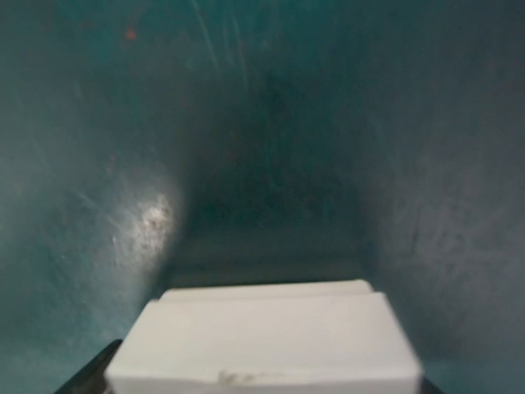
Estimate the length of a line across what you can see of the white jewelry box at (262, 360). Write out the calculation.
Physical span ≈ 8.0 cm
Edge pixels: (112, 360), (418, 360)
Span in pixels = 418 - 112 = 306 px
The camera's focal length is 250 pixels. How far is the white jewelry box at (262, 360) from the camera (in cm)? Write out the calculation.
Distance = focal length * physical span / span in pixels = 250 * 8.0 / 306 = 6.5 cm
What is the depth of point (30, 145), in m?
0.079
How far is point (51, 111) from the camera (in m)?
0.074
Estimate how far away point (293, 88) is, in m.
0.065
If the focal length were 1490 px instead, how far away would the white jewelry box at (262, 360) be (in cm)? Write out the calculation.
Distance = focal length * physical span / span in pixels = 1490 * 8.0 / 306 = 39.0 cm
